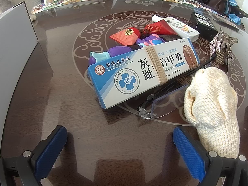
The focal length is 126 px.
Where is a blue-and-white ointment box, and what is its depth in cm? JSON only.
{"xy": [139, 69], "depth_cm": 11.7}
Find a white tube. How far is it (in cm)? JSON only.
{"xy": [179, 27], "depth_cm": 21.6}
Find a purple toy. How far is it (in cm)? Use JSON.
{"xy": [120, 49], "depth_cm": 13.8}
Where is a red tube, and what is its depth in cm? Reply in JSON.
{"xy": [142, 33], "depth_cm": 18.3}
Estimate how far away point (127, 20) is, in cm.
25.7
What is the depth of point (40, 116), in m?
0.122
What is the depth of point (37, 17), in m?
0.347
